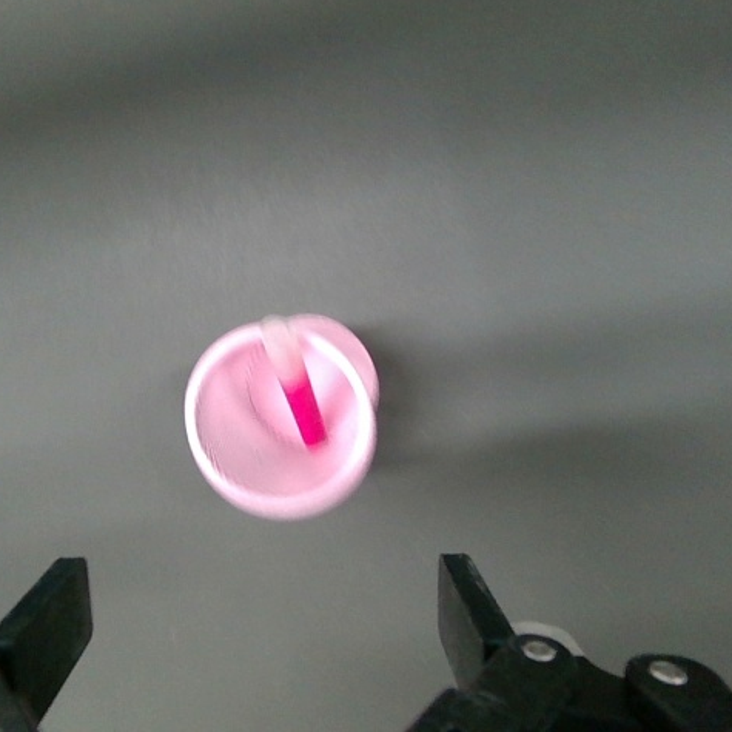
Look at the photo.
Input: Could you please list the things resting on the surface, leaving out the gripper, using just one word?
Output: Cup
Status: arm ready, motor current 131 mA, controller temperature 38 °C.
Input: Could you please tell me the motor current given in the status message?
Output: 131 mA
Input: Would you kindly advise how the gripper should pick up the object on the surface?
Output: Grip it gently from opposite sides and keep it upright so that the item inside doesn't fall out.
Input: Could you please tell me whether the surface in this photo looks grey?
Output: Yes, it does.
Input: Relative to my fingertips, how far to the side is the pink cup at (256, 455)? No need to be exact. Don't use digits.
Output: sixteen millimetres left
